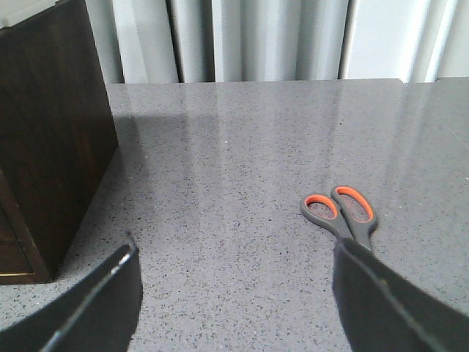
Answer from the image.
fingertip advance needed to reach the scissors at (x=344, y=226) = 228mm
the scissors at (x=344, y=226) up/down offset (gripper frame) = 117mm down
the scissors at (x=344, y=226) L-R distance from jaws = 114mm to the right
